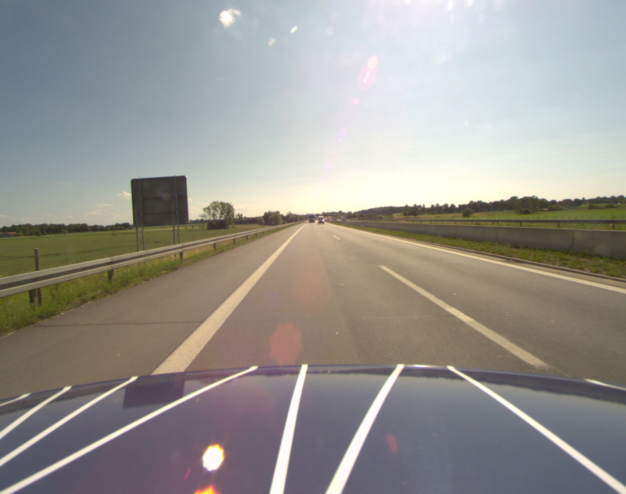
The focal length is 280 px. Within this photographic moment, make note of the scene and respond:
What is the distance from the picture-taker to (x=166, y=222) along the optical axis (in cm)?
1371

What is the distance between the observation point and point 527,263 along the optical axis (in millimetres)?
9337

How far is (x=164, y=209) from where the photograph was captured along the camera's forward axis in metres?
13.7

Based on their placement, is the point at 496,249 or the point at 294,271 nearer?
the point at 294,271

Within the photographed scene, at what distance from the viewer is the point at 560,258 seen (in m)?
9.11

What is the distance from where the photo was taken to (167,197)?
44.6ft

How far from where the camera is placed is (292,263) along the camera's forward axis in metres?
10.8

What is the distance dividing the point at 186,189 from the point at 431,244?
1352 centimetres

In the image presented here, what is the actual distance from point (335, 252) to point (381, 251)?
7.12ft

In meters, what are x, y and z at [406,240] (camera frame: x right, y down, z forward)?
(6.35, -0.48, 19.69)

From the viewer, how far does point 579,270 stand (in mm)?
7872

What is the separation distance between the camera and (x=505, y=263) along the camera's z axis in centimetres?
985

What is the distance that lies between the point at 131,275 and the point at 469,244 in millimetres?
14282

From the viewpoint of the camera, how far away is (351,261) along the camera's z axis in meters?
10.9

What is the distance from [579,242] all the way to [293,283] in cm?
886

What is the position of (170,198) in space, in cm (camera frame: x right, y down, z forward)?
(-866, -292, 1668)

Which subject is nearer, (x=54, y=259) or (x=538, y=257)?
(x=538, y=257)

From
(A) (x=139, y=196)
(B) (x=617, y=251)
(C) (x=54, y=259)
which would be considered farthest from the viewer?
(C) (x=54, y=259)

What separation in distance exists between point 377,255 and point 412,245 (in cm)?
493

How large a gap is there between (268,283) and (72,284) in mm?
4155

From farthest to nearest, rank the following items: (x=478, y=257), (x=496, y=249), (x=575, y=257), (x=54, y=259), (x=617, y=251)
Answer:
(x=54, y=259)
(x=496, y=249)
(x=478, y=257)
(x=575, y=257)
(x=617, y=251)

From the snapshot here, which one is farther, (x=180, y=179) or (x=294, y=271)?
(x=180, y=179)

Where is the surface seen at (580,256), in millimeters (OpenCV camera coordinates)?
(7982, 249, 8798)
